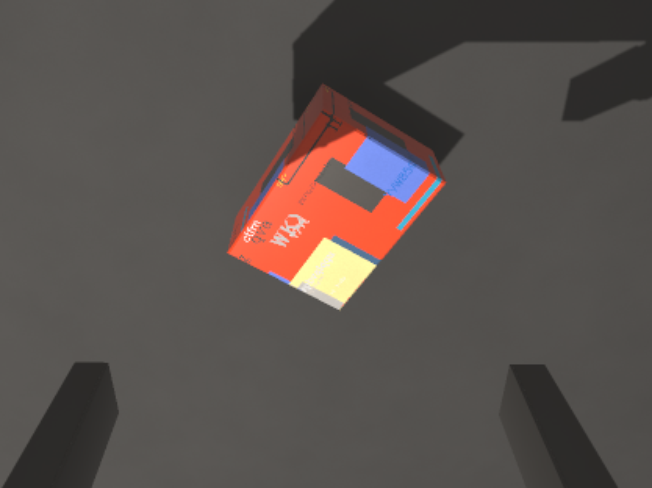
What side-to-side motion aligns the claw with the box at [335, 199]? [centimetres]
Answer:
Roughly 1.1 centimetres to the right for the box.
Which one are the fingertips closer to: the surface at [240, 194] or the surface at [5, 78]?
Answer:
It would be the surface at [240, 194].
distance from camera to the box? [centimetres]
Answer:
It's about 21.3 centimetres away.
